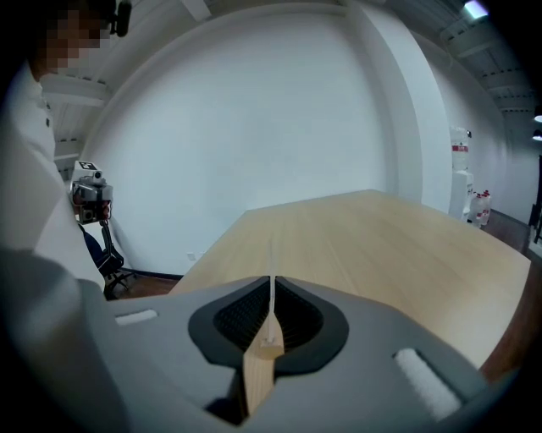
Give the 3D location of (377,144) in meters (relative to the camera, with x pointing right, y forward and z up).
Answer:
(0.799, 0.739, 0.533)

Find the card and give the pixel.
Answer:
(272, 263)

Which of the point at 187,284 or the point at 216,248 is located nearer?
the point at 187,284

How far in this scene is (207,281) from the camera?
1.002 feet

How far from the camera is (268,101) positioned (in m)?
0.718

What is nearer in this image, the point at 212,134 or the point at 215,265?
the point at 215,265

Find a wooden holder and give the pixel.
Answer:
[257,372]

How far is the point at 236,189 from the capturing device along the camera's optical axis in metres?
0.936

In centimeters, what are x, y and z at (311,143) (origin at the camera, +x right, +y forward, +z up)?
(26.6, 79.2, 48.6)

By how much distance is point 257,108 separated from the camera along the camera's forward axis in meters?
0.738

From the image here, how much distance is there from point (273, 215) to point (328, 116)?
2.587 feet

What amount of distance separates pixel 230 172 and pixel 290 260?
80.3 cm

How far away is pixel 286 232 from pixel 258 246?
0.122 meters

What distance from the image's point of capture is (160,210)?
106.5cm

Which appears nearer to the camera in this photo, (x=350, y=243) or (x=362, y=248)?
(x=362, y=248)

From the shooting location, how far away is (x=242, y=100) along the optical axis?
720 mm

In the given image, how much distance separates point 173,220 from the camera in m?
1.087

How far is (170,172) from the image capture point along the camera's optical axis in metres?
0.928

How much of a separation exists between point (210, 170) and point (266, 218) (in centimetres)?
61.3
